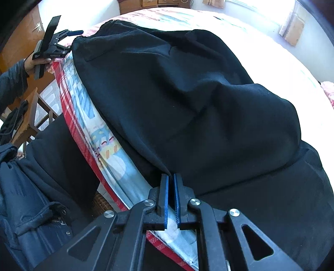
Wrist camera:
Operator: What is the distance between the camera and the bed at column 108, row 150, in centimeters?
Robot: The camera is 13.4 cm from the bed at column 108, row 150.
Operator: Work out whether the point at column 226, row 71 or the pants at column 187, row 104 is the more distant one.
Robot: The point at column 226, row 71 is further.
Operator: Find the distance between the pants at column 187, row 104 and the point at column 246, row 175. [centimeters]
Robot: Somewhere around 10.3 cm.
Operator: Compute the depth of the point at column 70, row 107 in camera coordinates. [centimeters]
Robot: Estimated at 16.8 cm.
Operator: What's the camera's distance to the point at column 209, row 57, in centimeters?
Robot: Its depth is about 16.3 cm.
